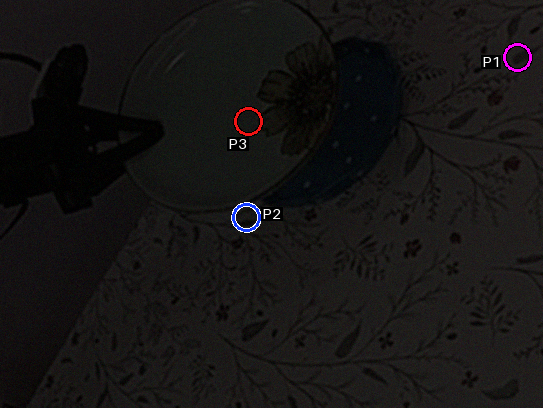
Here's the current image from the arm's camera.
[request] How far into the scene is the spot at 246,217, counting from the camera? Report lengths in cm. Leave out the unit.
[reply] 72.2
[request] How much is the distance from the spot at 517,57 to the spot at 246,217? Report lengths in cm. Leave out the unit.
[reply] 30.9
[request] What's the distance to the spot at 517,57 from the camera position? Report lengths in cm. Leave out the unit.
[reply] 58.8
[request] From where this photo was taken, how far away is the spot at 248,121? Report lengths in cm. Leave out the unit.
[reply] 58.2
